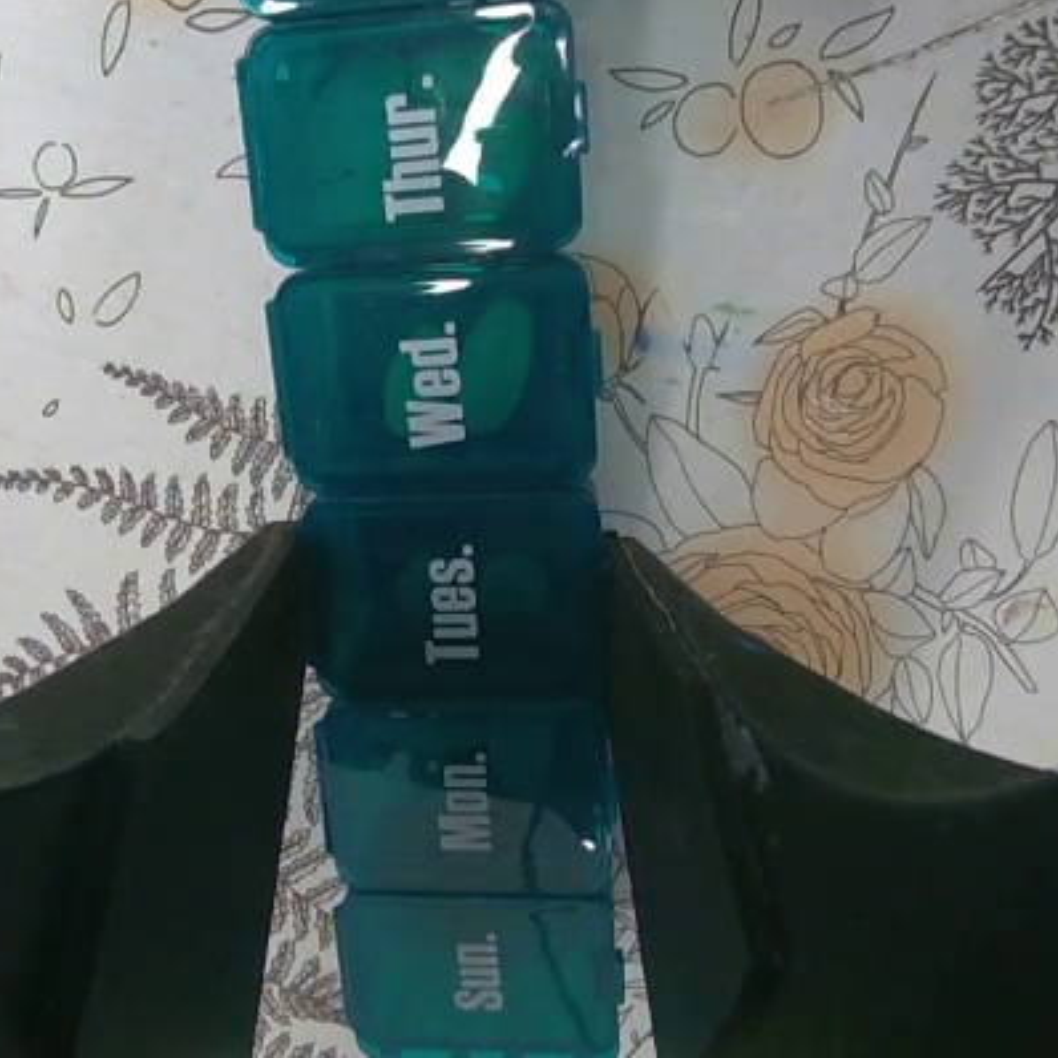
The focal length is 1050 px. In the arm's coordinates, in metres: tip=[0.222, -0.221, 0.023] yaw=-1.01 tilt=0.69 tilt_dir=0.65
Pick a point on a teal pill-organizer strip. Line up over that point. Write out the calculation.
Teal pill-organizer strip: pixel (437, 182)
Where the gripper would land: (456, 555)
Offset right in the picture ≈ -0.001 m
Offset up in the picture ≈ 0.051 m
Picture right, in the arm's axes = (cos(yaw), sin(yaw)) = (cos(-1.01), sin(-1.01)) = (0.532, -0.847)
Picture up, in the arm's axes = (-sin(yaw), cos(yaw)) = (0.847, 0.532)
Move = offset right · picture right + offset up · picture up = -0.001 · (0.532, -0.847) + 0.051 · (0.847, 0.532) = (0.043, 0.028) m
Goal = tip + move = (0.222, -0.221) + (0.043, 0.028) = (0.265, -0.193) m
Distance to move = √(0.043² + 0.028²) = 0.051 m
Lined up before moving (within 0.02 m)? 0.051 ≥ 0.02, so no
